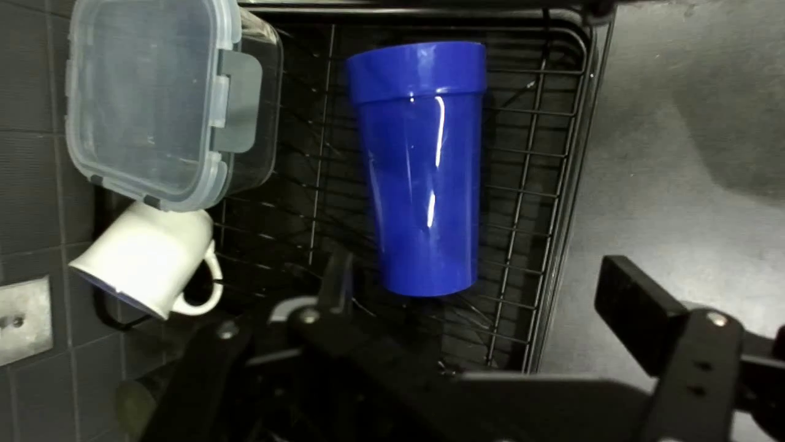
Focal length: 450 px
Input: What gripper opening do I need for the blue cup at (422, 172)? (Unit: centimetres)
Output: Approximately 7.2 centimetres.
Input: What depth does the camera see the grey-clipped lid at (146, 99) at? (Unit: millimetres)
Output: Approximately 313 millimetres.
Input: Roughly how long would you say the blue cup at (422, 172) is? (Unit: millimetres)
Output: Approximately 152 millimetres.
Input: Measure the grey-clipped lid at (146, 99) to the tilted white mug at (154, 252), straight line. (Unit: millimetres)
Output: Approximately 135 millimetres.
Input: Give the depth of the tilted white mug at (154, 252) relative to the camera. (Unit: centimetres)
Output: Approximately 38.3 centimetres.
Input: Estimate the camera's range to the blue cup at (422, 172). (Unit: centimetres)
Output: Approximately 27.4 centimetres.
